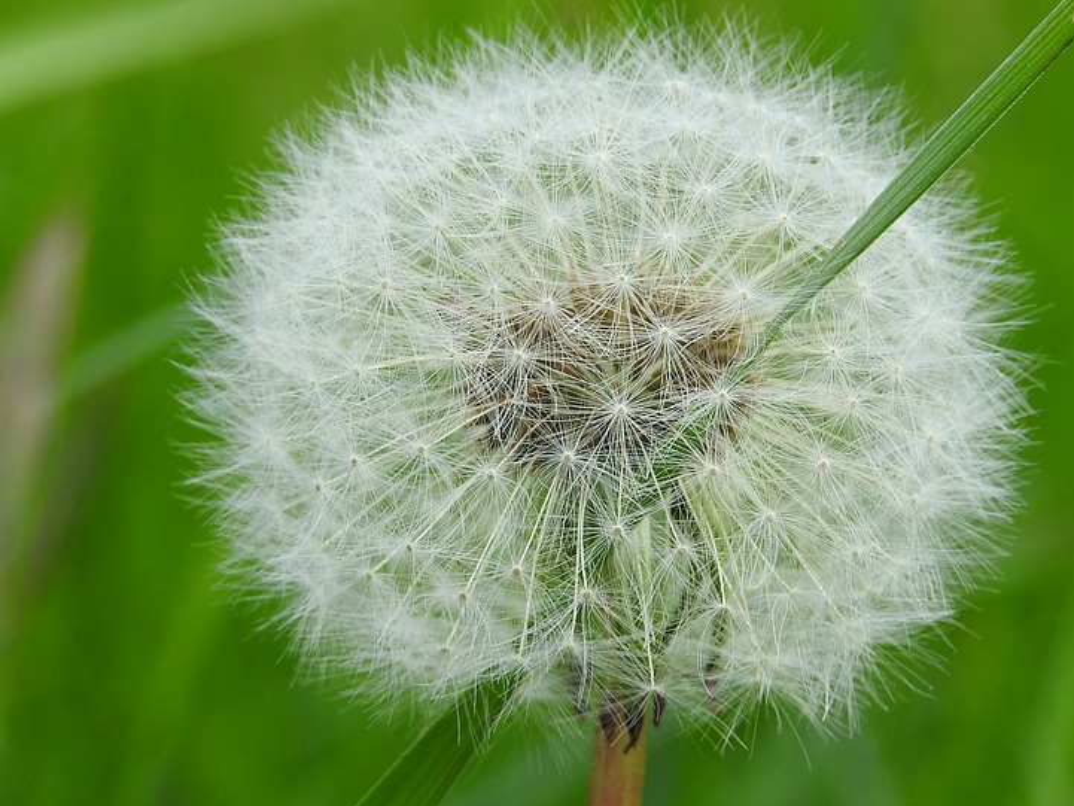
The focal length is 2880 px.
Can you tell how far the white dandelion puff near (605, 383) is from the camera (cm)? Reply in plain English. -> Measured from the camera, the white dandelion puff near (605, 383) is 15.2 centimeters away.
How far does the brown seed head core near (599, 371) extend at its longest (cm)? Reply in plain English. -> The estimated length of the brown seed head core near (599, 371) is 1.5 centimeters.
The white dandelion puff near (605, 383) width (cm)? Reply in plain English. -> The breadth of the white dandelion puff near (605, 383) is about 4.5 centimeters.
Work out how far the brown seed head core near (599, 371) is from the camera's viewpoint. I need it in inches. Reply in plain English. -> The distance between the lens and the brown seed head core near (599, 371) is 6.0 inches.
